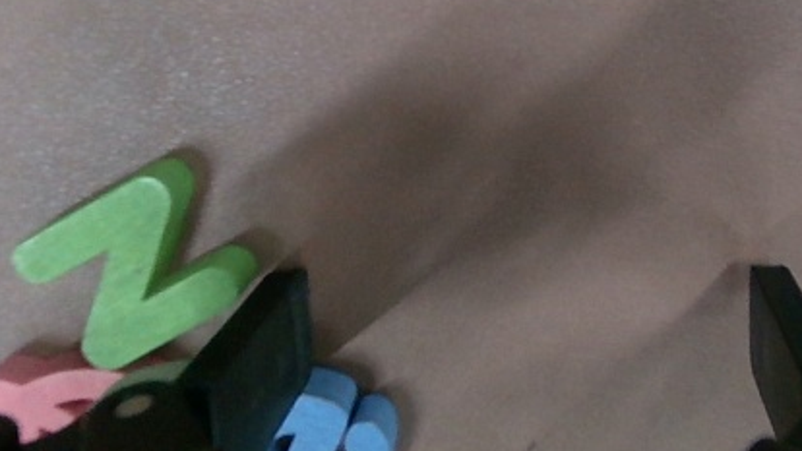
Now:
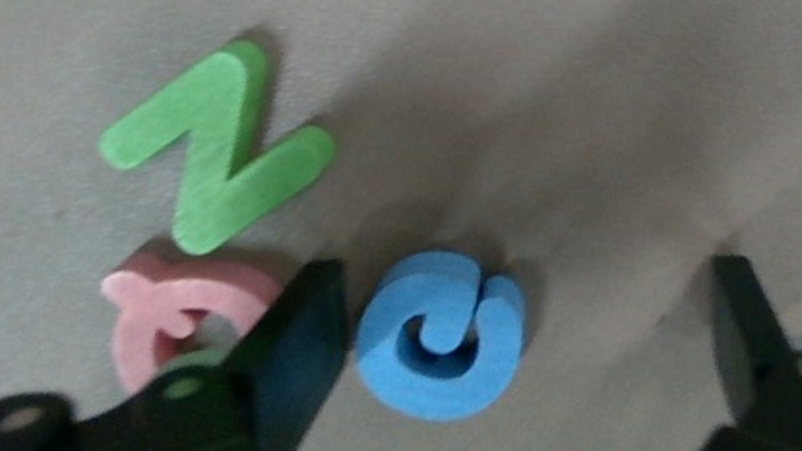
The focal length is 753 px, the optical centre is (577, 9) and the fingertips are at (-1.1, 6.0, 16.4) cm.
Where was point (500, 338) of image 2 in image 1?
out of view
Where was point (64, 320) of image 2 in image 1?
out of view
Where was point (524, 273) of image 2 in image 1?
[398, 396]
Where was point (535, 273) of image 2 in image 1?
[409, 396]
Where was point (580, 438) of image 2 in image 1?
out of view
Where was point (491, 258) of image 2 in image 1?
[367, 380]
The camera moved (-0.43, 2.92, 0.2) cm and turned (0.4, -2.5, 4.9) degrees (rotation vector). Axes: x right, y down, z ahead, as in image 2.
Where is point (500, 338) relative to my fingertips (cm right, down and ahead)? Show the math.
Match in image 1: out of view, so can't triangulate
Depth by eye ≈ 13.8 cm
Right of the camera = (x - centre x) · depth / focal length = (500 - 577) · 13.8 / 753 = -1.4 cm
Down from the camera = (y - centre y) · depth / focal length = (338 - 9) · 13.8 / 753 = 6.0 cm
Offset = (right, down, depth) - fingertips = (-1.4, 6.0, 13.8) - (-1.1, 6.0, 16.4) = (-0.3, 0.0, -2.6) cm
Would closing now pinch that exact spot? maybe
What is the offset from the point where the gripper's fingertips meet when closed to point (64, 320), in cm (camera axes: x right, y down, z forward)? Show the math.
Match in image 1: out of view, so can't triangulate
Depth by eye ≈ 14.6 cm
Right of the camera ≈ -10.1 cm
Down from the camera ≈ 6.1 cm
Offset = (right, down, depth) - fingertips = (-10.1, 6.1, 14.6) - (-1.1, 6.0, 16.4) = (-9.0, 0.1, -1.8) cm
Would closing now pinch that exact spot? no
